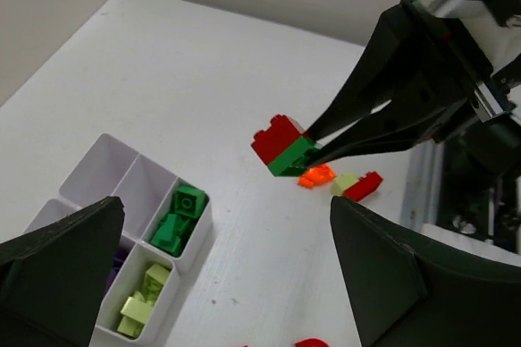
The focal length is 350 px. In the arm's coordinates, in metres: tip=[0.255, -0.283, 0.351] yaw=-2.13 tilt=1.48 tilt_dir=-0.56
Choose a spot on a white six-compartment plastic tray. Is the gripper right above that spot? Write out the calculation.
White six-compartment plastic tray: at (113, 169)
Going straight down, the gripper lands at: (234, 332)
Offset right in the picture ≈ -0.161 m
Offset up in the picture ≈ 0.189 m
Picture right, in the arm's axes = (cos(yaw), sin(yaw)) = (cos(-2.13), sin(-2.13)) = (-0.531, -0.848)
Picture up, in the arm's axes = (-sin(yaw), cos(yaw)) = (0.848, -0.531)
Move = offset right * picture right + offset up * picture up = -0.161 * (-0.531, -0.848) + 0.189 * (0.848, -0.531) = (0.246, 0.036) m
Target = tip + move = (0.255, -0.283) + (0.246, 0.036) = (0.501, -0.247) m
Length of the move = sqrt(0.246^2 + 0.036^2) = 0.249 m
Lined up (within 0.02 m)? 0.249 >= 0.02, so no
